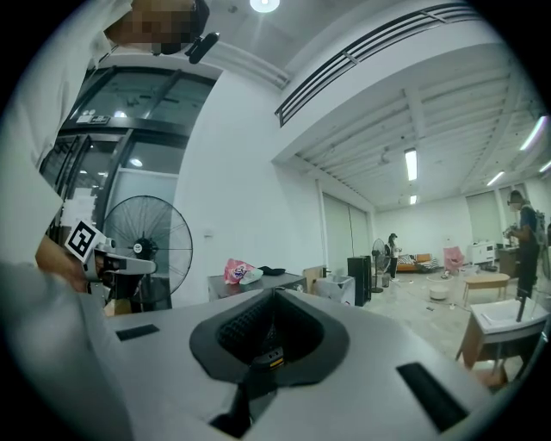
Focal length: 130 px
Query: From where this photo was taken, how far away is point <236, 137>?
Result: Approx. 163 centimeters.
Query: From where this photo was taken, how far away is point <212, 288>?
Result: Approx. 73 centimeters.
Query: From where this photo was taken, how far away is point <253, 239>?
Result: Approx. 157 centimeters.
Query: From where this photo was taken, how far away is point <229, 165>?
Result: Approx. 152 centimeters.
